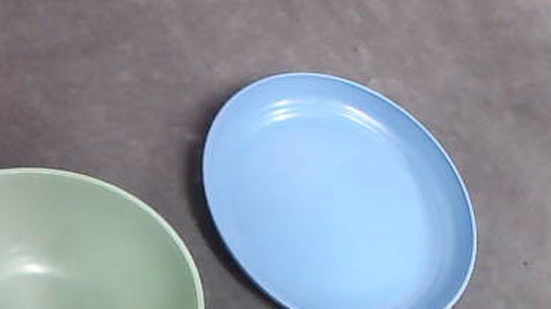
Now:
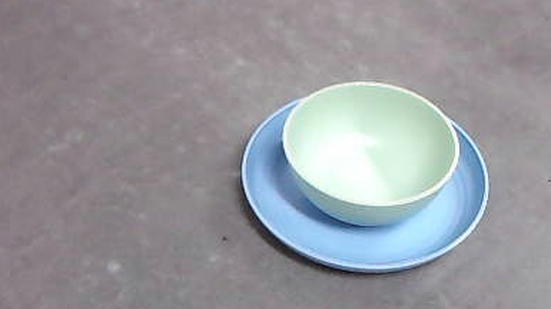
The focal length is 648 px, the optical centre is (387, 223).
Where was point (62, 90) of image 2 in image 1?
out of view
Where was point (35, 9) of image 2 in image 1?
out of view
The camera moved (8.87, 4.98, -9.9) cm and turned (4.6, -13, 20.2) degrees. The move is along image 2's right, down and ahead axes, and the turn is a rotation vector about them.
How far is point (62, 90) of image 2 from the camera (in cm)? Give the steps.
In image 1: out of view, so can't triangulate
Depth ≈ 58.2 cm
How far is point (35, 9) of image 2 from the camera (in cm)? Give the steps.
In image 1: out of view, so can't triangulate
Depth ≈ 65.3 cm
